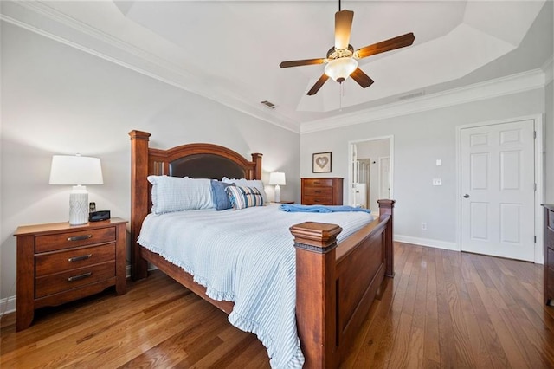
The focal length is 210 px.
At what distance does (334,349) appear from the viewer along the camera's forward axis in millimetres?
1083

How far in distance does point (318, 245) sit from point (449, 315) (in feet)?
5.61

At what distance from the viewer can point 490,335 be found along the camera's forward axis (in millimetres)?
1502

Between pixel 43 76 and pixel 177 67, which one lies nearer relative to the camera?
pixel 43 76

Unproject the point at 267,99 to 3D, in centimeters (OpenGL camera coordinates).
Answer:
(-18, 157, -388)

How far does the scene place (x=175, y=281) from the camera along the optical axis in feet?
7.70

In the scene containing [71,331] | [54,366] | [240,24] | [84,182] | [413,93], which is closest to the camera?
[54,366]

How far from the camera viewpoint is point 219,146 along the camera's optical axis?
3395 mm

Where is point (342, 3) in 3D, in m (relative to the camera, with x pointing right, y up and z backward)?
(0.69, 1.90, -2.22)

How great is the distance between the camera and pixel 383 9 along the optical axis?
7.48ft

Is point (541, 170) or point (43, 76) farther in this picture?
point (541, 170)

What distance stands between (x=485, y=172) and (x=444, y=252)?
1.40 metres

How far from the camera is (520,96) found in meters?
3.09

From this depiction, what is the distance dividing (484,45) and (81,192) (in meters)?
4.87

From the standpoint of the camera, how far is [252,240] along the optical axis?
4.13 feet

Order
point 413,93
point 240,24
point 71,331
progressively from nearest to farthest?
point 71,331 → point 240,24 → point 413,93

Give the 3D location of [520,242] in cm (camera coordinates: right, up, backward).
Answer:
(351, -83, -304)

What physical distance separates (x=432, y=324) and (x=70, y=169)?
10.5ft

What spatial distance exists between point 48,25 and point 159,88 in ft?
3.37

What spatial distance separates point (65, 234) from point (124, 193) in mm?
778

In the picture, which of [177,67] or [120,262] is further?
[177,67]

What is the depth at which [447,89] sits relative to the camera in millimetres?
3488

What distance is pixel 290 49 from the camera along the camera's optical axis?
290 centimetres
